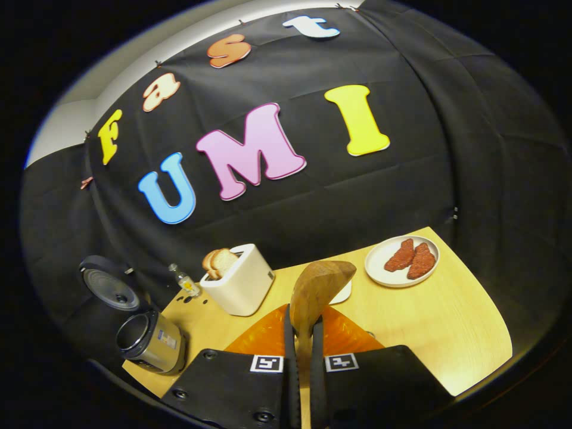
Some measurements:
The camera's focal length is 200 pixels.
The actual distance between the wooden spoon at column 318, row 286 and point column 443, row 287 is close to 37.3 centimeters.
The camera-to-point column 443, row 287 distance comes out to 26.6 centimeters.
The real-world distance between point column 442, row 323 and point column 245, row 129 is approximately 83.0 centimeters.
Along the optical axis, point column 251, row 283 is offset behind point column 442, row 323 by 32.9 centimeters.
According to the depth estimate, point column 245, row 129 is 61.9 centimeters from the camera.
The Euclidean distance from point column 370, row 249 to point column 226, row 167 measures 60.4 centimeters.
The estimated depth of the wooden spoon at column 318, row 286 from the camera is 9.5 centimeters.
